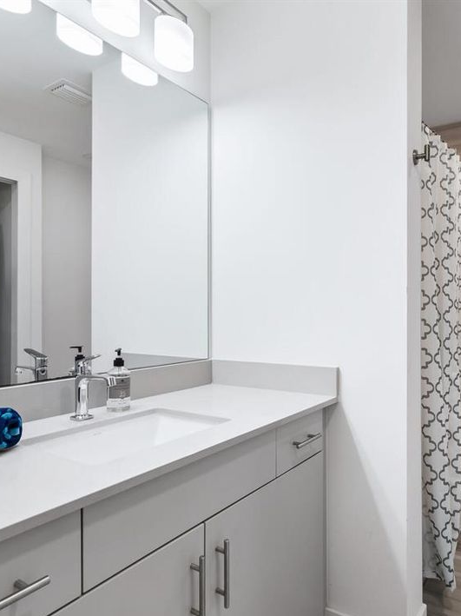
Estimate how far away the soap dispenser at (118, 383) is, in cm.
141.9
